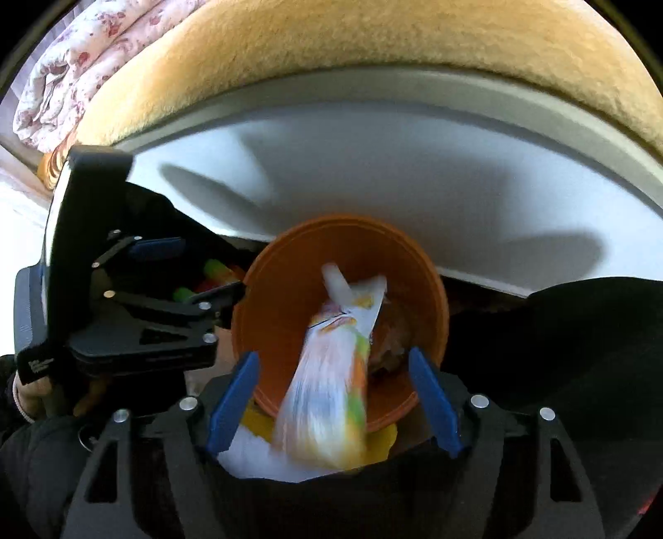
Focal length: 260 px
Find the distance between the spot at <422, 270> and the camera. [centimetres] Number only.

24.7

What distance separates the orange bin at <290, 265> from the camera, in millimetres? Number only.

323

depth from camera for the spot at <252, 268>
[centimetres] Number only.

28.7

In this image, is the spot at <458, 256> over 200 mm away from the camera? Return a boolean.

True

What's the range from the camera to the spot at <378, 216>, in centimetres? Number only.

28.9

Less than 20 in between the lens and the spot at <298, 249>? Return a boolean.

True

